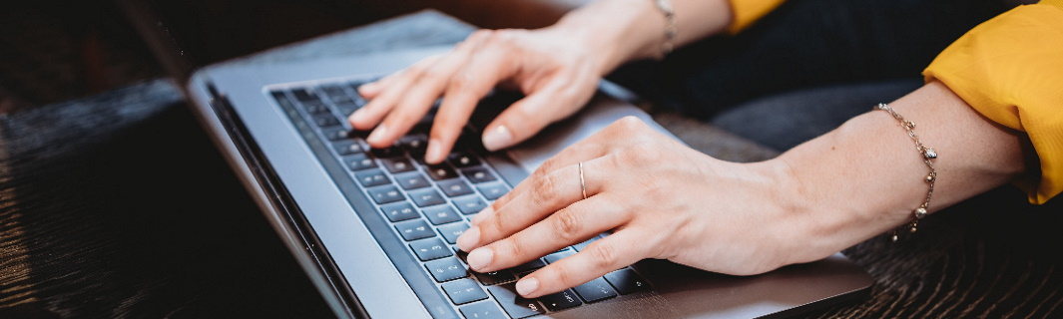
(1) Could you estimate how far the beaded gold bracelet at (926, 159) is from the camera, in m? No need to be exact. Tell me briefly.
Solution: Roughly 0.54 m from the viewpoint.
